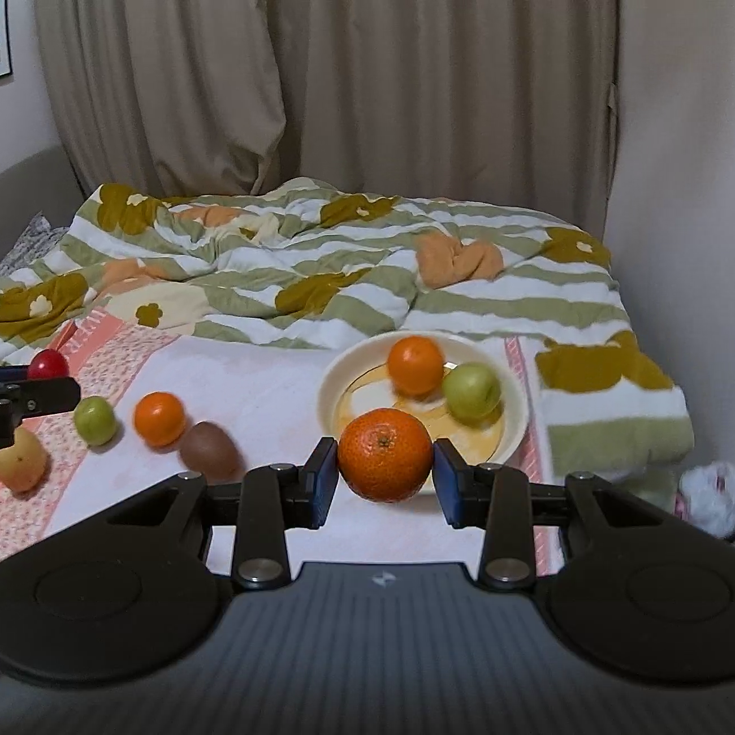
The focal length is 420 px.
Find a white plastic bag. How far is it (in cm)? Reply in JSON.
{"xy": [714, 488], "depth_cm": 55.4}
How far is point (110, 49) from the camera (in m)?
1.028
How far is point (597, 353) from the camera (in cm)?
60.1
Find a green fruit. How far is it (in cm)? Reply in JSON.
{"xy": [472, 389], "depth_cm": 37.3}
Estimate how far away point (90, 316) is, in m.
0.551
